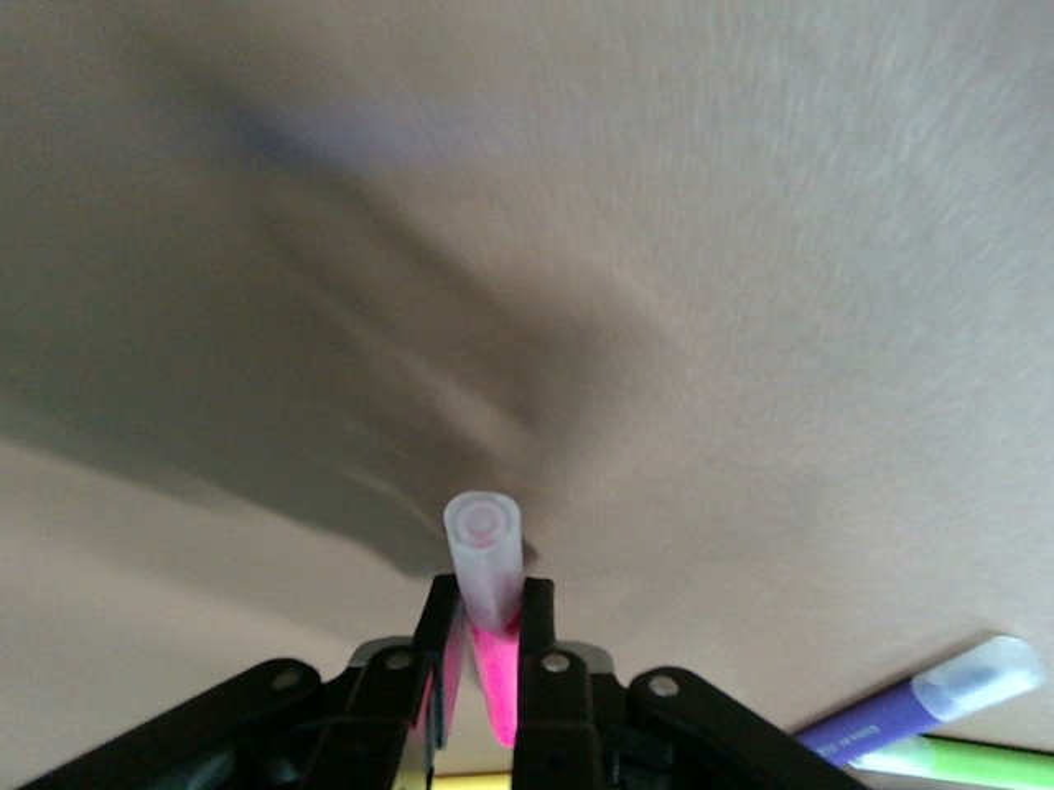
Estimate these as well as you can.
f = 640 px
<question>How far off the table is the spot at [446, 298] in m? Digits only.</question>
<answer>0.000</answer>
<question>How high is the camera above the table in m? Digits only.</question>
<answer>0.080</answer>
